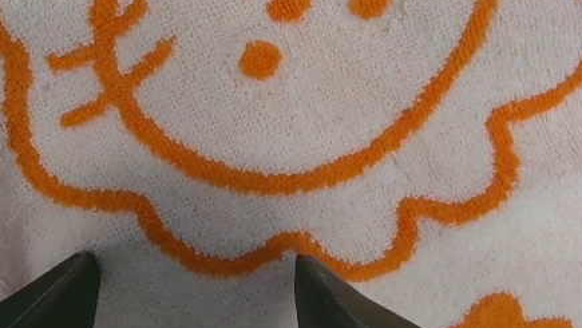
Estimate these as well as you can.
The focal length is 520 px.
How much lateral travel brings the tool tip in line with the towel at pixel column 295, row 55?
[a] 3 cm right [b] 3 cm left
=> a
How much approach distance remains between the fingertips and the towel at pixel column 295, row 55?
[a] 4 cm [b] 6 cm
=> a
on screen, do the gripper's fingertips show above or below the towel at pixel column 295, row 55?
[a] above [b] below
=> b
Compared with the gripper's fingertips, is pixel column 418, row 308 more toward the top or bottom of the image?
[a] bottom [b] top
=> a
